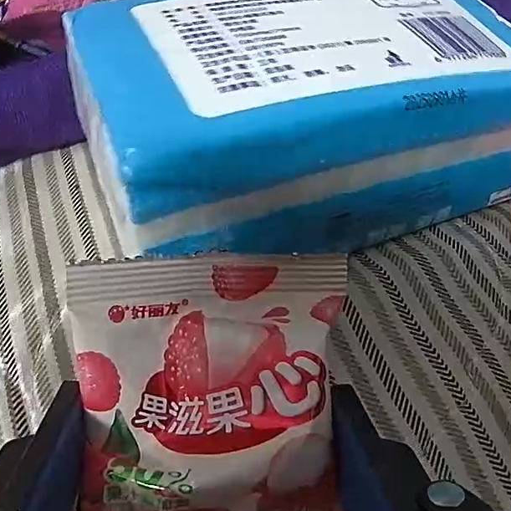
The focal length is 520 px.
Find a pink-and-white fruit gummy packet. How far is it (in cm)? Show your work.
Location: (198, 356)
Opposite edges: (85, 416), (330, 411)
Size in pixels = √((330 − 85)² + (416 − 411)²) = 245 px
Physical size ≈ 5.1 cm
Distance from the camera = focal length × physical size ÷ size in pixels = 520 × 5.1 ÷ 245 = 10.8 cm
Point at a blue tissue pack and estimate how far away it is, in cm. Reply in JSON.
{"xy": [333, 111], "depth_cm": 11.2}
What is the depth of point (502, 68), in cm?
12.7
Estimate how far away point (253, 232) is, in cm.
12.8
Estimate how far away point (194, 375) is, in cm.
10.3
